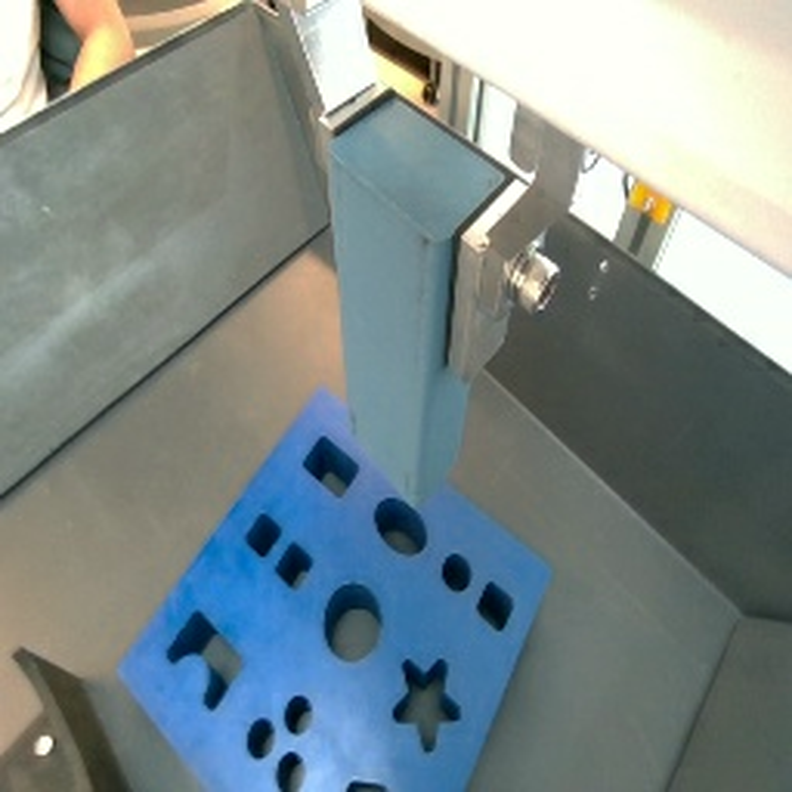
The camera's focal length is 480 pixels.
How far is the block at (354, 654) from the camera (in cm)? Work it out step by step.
True size ≈ 22.9 cm
Edges: (204, 545), (482, 747)
Apparent size = √((482 - 204)² + (747 - 545)²) = 344 px
Distance = focal length × true size / apparent size = 480 × 22.9 / 344 = 32.0 cm
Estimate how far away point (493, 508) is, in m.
0.436
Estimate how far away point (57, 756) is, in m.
0.355
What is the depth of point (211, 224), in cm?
53.1
